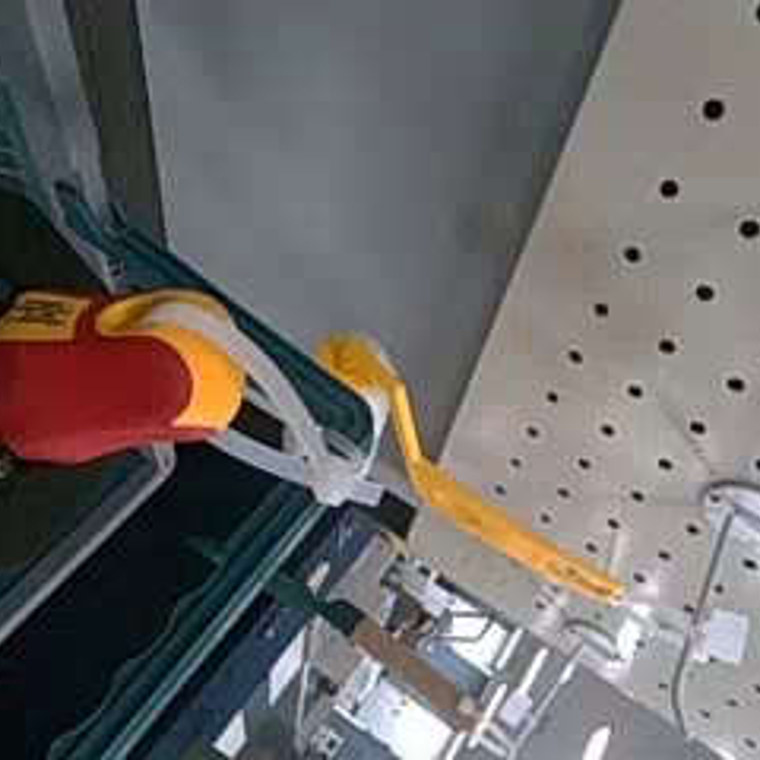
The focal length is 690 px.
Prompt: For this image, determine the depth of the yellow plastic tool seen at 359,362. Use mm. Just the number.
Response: 258

